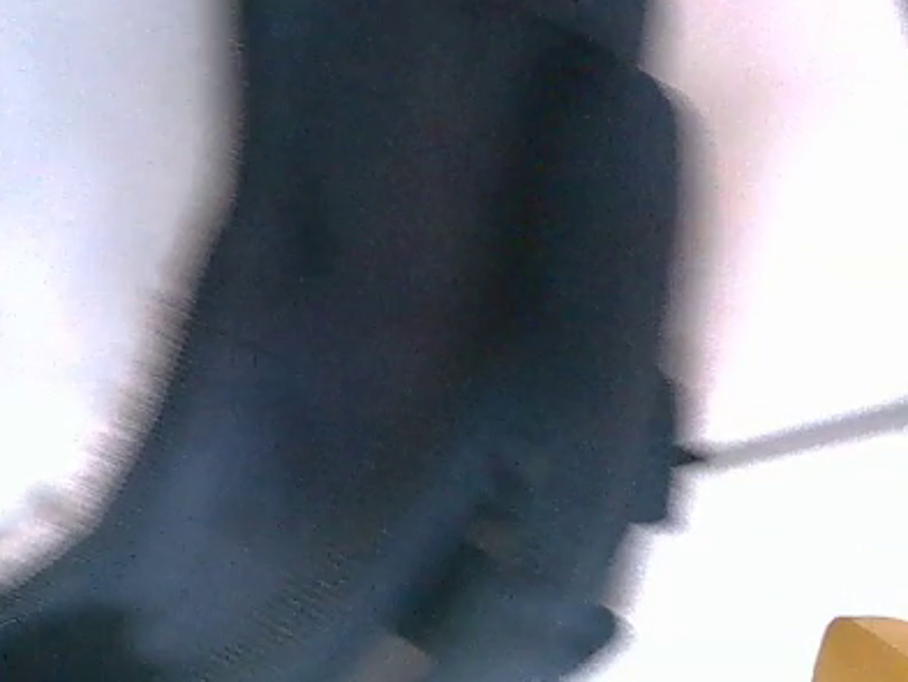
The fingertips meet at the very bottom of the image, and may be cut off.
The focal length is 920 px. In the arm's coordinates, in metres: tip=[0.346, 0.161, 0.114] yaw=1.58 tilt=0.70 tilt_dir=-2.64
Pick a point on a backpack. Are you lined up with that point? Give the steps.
Backpack: at (352, 537)
Spot straight below the gripper: (507, 588)
Gap right in the picture: about -0.024 m
Gap up in the picture: about 0.009 m
Picture right, in the arm's axes = (cos(yaw), sin(yaw)) = (cos(1.58), sin(1.58)) = (-0.009, 1.000)
Picture up, in the arm's axes = (-sin(yaw), cos(yaw)) = (-1.000, -0.009)
Move = gap right * picture right + gap up * picture up = -0.024 * (-0.009, 1.000) + 0.009 * (-1.000, -0.009) = (-0.009, -0.024) m
Goal = tip + move = (0.346, 0.161) + (-0.009, -0.024) = (0.337, 0.137) m
Length of the move = sqrt((-0.009)^2 + (-0.024)^2) = 0.026 m
Lined up (within 0.02 m)? 0.026 >= 0.02, so no
